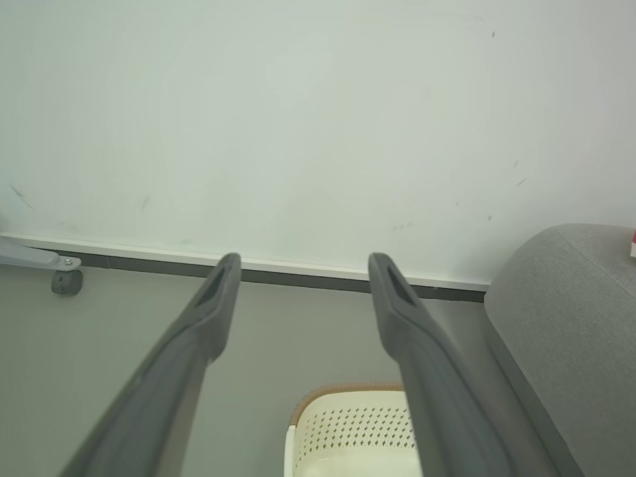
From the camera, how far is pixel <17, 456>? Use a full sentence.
Along the camera's viewing axis, pixel <17, 456> is 0.405 m out.
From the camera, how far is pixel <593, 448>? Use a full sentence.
Along the camera's viewing axis, pixel <593, 448> is 0.429 m out.
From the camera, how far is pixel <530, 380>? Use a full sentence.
Along the camera's viewing axis, pixel <530, 380> is 0.555 m out.
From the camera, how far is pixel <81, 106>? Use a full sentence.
Along the camera's viewing axis, pixel <81, 106> is 0.556 m out.
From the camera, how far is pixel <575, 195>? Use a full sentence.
Along the camera's viewing axis, pixel <575, 195> is 0.725 m out.
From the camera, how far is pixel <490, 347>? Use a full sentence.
Along the camera's viewing axis, pixel <490, 347> is 0.690 m out.
